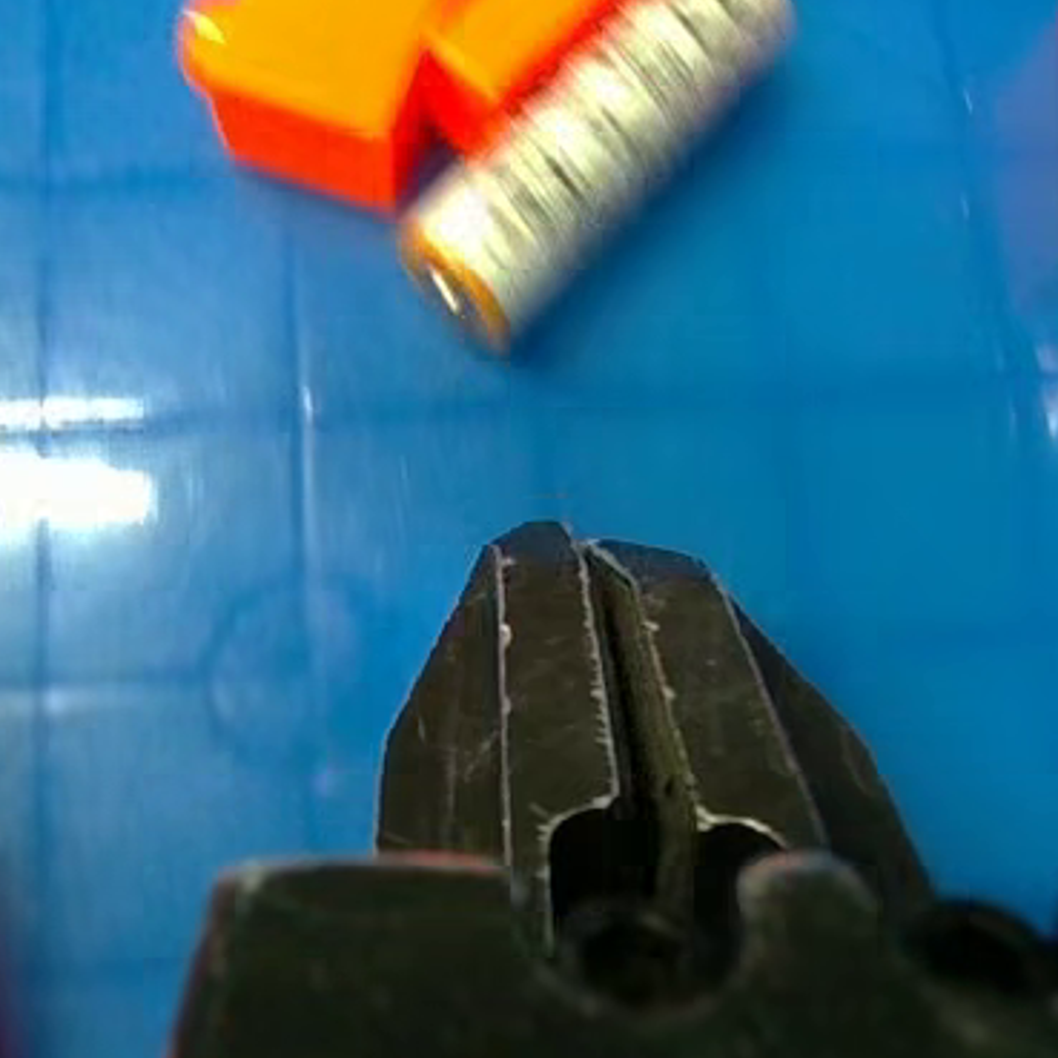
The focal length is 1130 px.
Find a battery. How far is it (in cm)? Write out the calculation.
Pixel: (500, 230)
Edge pixels: (551, 83), (658, 182)
Apparent size = sqrt((658 - 551)^2 + (182 - 83)^2) = 146 px
True size: about 1.5 cm
Depth = focal length * true size / apparent size = 1130 * 1.5 / 146 = 11.6 cm
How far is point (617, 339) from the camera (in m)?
0.115
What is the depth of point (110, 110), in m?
0.119
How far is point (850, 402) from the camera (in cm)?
11.6
